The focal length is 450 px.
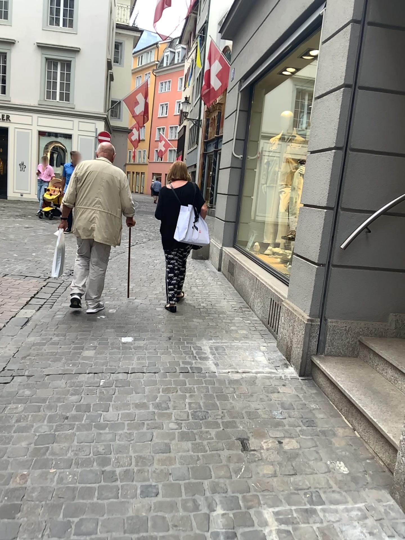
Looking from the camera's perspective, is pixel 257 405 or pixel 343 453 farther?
pixel 257 405

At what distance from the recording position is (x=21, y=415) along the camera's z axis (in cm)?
254

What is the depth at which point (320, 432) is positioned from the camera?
8.43 ft

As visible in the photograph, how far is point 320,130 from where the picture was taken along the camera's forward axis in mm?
3281

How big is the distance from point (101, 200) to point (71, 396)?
2.04 metres

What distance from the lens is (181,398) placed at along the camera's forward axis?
285cm

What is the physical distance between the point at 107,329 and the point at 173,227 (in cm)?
119

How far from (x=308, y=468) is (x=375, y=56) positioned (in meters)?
2.60

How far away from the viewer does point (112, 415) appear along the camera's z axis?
8.52 feet

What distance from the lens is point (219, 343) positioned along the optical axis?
3830 mm

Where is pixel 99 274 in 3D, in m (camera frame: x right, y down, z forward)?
(-1.03, 0.10, 4.49)

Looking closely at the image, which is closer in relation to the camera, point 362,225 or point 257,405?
point 257,405

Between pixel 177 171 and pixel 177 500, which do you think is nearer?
pixel 177 500

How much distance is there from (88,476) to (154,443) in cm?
40

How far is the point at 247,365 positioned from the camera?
3434mm

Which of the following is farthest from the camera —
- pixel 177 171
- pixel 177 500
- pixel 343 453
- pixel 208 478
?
pixel 177 171

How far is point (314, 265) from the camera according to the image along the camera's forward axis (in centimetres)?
331

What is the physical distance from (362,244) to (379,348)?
2.38 ft

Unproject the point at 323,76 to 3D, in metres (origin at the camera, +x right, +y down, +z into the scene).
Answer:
(0.88, -1.36, 3.25)

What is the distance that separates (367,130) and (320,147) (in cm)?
35

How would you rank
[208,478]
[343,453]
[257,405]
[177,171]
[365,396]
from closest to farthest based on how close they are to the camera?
[208,478]
[343,453]
[365,396]
[257,405]
[177,171]

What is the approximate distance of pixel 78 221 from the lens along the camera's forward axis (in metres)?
4.25

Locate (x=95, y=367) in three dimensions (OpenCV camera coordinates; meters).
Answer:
(-0.77, 0.74, 3.22)
